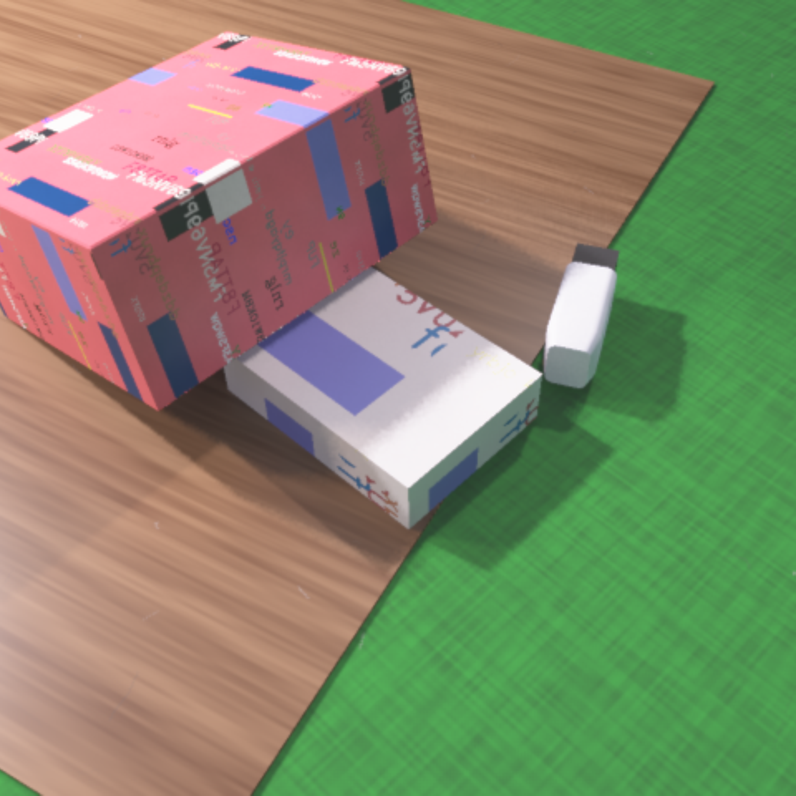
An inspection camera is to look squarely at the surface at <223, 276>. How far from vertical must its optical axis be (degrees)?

77

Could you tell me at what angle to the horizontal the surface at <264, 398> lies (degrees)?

90

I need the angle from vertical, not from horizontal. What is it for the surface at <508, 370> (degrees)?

90

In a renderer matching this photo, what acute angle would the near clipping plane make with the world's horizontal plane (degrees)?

42

